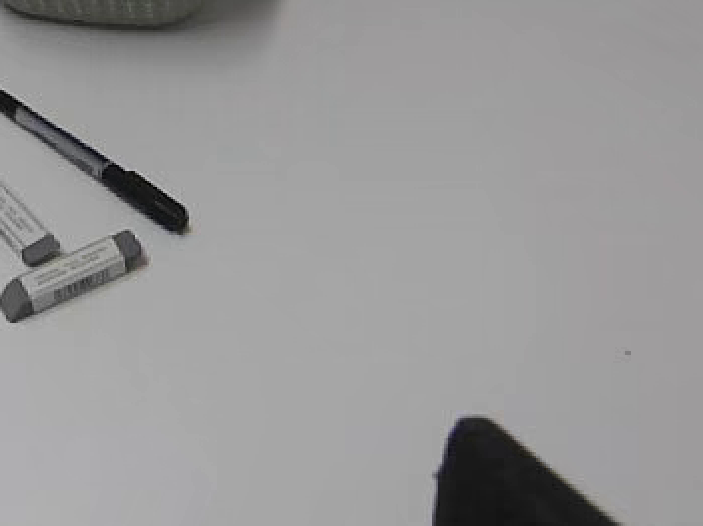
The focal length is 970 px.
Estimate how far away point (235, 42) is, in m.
0.523
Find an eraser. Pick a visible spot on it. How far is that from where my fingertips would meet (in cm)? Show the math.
Where the fingertips would meet: pixel (211, 499), depth ≈ 12.1 cm
Eraser: pixel (78, 271), depth ≈ 41.8 cm
Ahead = object depth - fingertip depth = 41.8 - 12.1 = 29.7 cm
Right of the fingertips ≈ -6.0 cm
Down from the fingertips ≈ -3.5 cm
Total distance = sqrt(ahead^2 + right^2 + down^2) = sqrt(29.7^2 + (-6.0)^2 + (-3.5)^2) = 30.5 cm
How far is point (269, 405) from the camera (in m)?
0.388
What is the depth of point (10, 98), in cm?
49.0
